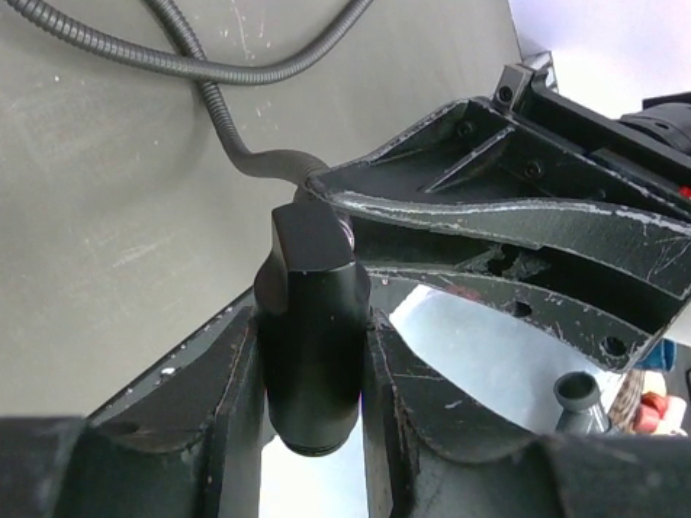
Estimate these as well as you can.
[request] Depth of pixel (359, 351) from the viewer?
Options: 12.6cm | 2.9cm | 6.0cm | 1.4cm
[reply] 12.6cm
[request] Depth reading at pixel (331, 19)?
Options: 94.8cm | 49.1cm | 183.1cm
[reply] 49.1cm
[request] camera to pixel (453, 176) distance pls
Options: 19.3cm | 41.5cm | 9.0cm
[reply] 19.3cm
[request] pixel (584, 377) or pixel (330, 343) nearer to camera
Options: pixel (584, 377) | pixel (330, 343)
[reply] pixel (330, 343)
[request] Find the distance between pixel (453, 176) and pixel (636, 273).
Options: 6.4cm | 2.9cm | 4.3cm
[reply] 6.4cm
